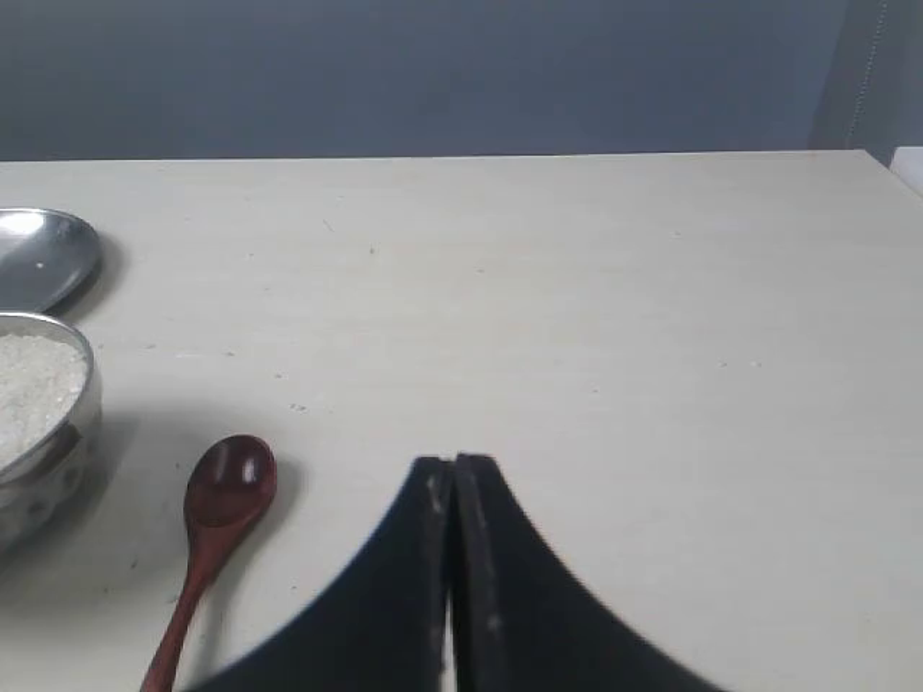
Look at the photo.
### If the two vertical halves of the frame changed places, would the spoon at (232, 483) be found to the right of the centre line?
yes

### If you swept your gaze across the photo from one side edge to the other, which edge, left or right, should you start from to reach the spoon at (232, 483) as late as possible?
right

